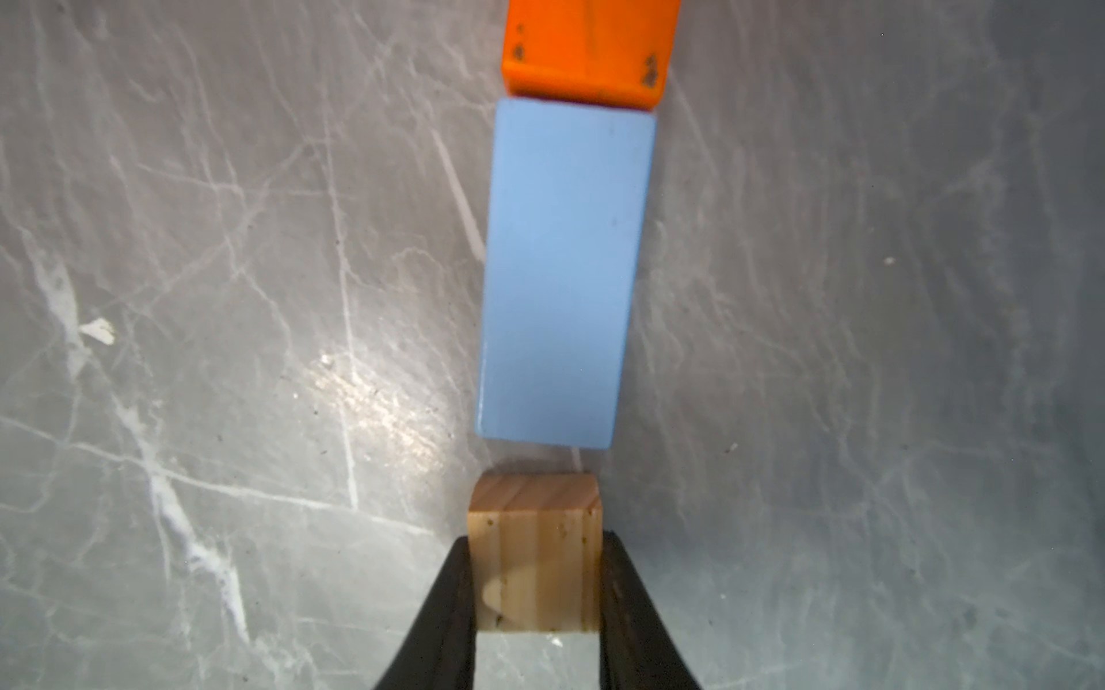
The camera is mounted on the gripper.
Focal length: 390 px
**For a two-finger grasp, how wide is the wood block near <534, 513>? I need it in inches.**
around 1.1 in

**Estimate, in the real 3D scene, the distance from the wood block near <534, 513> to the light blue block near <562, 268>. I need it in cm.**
around 5.0 cm

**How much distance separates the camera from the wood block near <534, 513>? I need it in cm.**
around 8.4 cm

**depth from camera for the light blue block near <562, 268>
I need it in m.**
around 0.073 m

